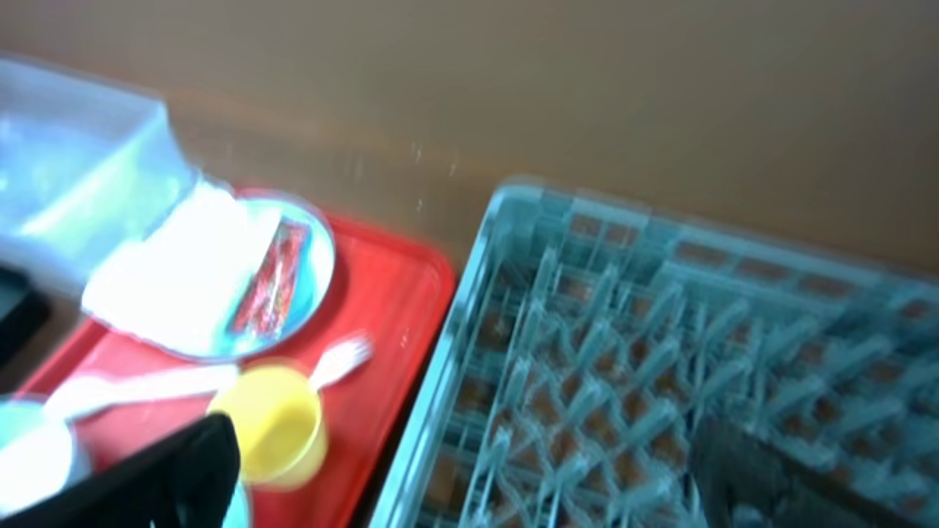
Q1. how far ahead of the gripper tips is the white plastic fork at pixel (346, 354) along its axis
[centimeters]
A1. About 28.3cm along the axis.

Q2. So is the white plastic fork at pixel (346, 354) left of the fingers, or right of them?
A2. It's left for the white plastic fork at pixel (346, 354).

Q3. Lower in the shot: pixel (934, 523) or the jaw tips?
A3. Pixel (934, 523) is lower in the shot.

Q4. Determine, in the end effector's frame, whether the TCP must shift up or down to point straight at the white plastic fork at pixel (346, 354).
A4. In the gripper frame, the vertical direction toward the white plastic fork at pixel (346, 354) is down.

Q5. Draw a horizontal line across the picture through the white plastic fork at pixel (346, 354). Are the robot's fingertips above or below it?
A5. The robot's fingertips appear below the white plastic fork at pixel (346, 354) in the picture.

